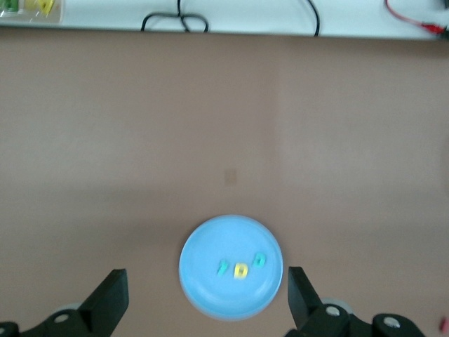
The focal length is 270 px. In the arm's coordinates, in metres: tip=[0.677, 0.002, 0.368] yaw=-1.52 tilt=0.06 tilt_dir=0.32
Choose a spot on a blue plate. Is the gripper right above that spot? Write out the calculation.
Blue plate: at (231, 266)
Spot straight below the gripper: (225, 197)
Gap right in the picture ≈ 0.010 m
Gap up in the picture ≈ -0.136 m
Picture right, in the arm's axes = (cos(yaw), sin(yaw)) = (cos(-1.52), sin(-1.52)) = (0.051, -0.999)
Picture up, in the arm's axes = (-sin(yaw), cos(yaw)) = (0.999, 0.051)
Move = gap right × picture right + gap up × picture up = 0.010 × (0.051, -0.999) + (-0.136) × (0.999, 0.051) = (-0.135, -0.017) m
New position = tip + move = (0.677, 0.002) + (-0.135, -0.017) = (0.542, -0.015) m
Length of the move = √((-0.135)² + (-0.017)²) = 0.136 m
Lined up (within 0.02 m)? 0.136 ≥ 0.02, so no
